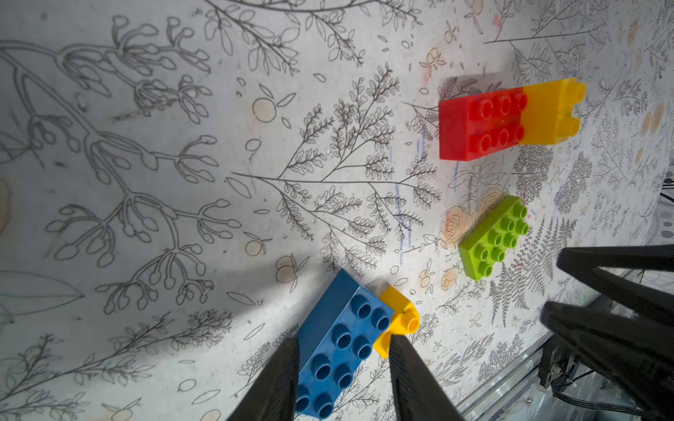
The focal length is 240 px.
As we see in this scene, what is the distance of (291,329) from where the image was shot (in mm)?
124

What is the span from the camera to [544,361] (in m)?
0.309

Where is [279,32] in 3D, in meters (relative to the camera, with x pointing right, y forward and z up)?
(-0.024, 0.092, 0.065)

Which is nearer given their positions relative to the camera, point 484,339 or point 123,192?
point 123,192

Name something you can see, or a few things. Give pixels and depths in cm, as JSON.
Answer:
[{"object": "table", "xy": [182, 182], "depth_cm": 8.8}, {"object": "blue brick", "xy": [343, 358], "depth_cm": 11.9}, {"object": "small yellow brick", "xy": [399, 319], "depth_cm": 13.3}]

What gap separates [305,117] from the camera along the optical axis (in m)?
0.103

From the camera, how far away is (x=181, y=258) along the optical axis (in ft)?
0.305

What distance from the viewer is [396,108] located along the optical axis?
0.406ft

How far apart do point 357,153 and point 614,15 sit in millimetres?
280

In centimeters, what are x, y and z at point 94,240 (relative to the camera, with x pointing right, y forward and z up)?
(-8.3, 8.0, -0.9)

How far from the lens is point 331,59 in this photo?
0.337ft

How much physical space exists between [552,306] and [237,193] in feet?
0.518

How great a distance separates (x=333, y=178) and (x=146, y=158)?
72mm

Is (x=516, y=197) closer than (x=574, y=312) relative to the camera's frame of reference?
No

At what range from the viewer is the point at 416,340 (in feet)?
0.576

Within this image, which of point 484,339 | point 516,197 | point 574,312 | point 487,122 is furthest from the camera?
point 484,339

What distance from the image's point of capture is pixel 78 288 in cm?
8.0

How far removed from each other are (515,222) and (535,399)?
1.004 feet
